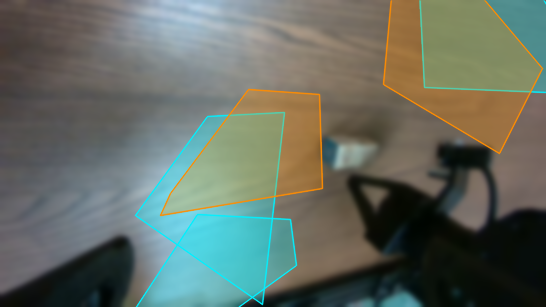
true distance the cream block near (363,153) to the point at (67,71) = 0.292 m
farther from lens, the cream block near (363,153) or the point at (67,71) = the cream block near (363,153)
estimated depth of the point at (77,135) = 0.220 m
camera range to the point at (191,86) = 0.242 m
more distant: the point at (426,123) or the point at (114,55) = the point at (426,123)
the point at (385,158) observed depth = 0.394 m
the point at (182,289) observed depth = 0.337 m
